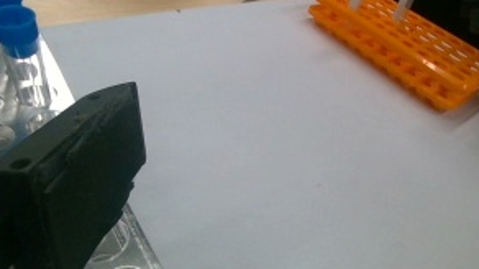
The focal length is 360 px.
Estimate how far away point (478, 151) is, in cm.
37.6
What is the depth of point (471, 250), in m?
0.27
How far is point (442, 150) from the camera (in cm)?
36.1
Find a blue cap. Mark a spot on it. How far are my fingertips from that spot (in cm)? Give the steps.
Where the fingertips would meet: pixel (310, 112), depth ≈ 11.4 cm
Blue cap: pixel (10, 18), depth ≈ 14.9 cm
Forward = object depth - fingertip depth = 14.9 - 11.4 = 3.5 cm
Right of the fingertips ≈ -12.4 cm
Down from the fingertips ≈ -3.7 cm
Total distance = sqrt(forward^2 + right^2 + down^2) = sqrt(3.5^2 + (-12.4)^2 + (-3.7)^2) = 13.4 cm
